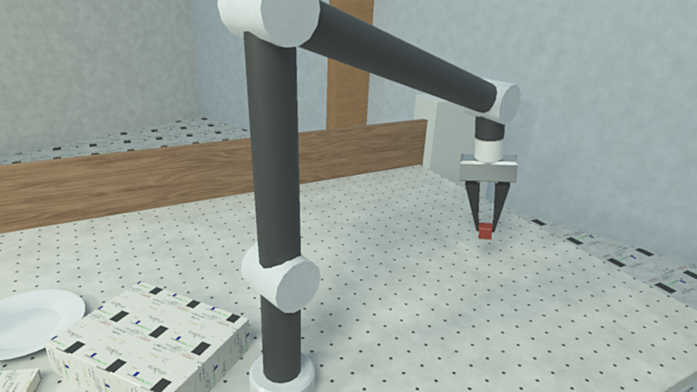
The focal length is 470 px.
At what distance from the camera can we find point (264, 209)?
21.80 inches

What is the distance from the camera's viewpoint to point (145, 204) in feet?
3.96

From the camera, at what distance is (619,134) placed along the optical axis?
8.283ft

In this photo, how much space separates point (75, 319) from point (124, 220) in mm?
397

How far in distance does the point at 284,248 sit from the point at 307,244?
51.5 centimetres

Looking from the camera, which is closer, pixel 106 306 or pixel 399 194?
pixel 106 306

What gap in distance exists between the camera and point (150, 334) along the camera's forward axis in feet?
2.31

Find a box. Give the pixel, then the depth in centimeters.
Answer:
[149,344], 68.5 centimeters

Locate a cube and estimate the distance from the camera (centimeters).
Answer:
[485, 231], 98.7 centimeters

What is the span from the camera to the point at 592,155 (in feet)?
8.65

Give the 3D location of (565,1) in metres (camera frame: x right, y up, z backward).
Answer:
(1.141, 1.023, -2.493)

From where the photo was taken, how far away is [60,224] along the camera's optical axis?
1123 mm

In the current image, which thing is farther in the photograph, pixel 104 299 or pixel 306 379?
pixel 104 299

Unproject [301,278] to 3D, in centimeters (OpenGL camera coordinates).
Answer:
(-5.9, -10.4, -59.3)

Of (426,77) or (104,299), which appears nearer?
(426,77)

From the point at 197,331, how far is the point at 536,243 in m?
0.80

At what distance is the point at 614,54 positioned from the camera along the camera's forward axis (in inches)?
95.61

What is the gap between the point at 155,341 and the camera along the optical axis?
69.0 centimetres

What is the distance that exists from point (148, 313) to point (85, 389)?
0.13 metres
